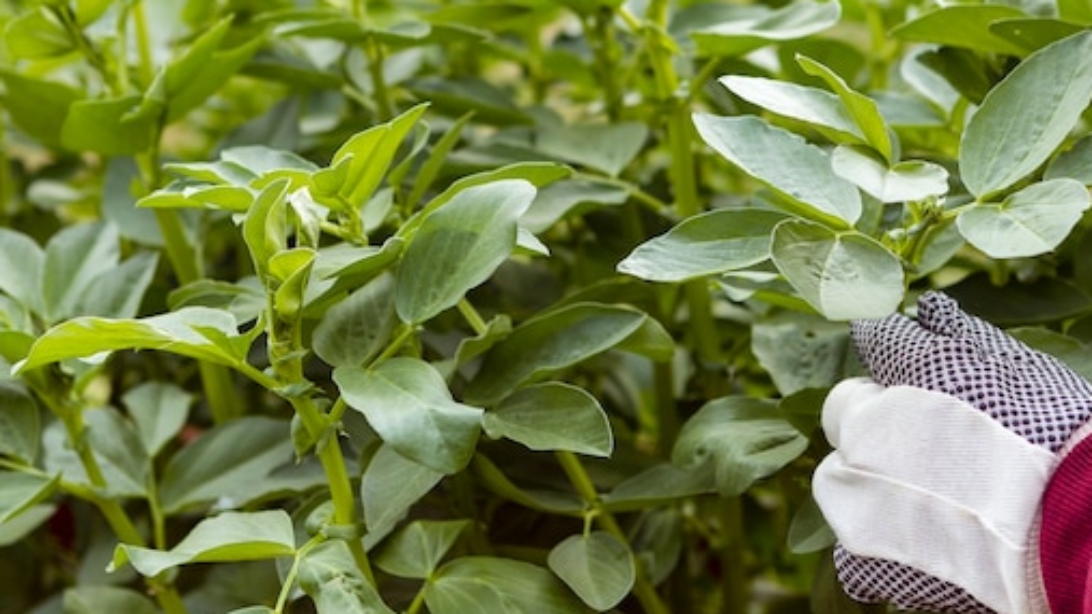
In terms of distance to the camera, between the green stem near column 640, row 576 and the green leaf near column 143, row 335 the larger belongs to the green stem.
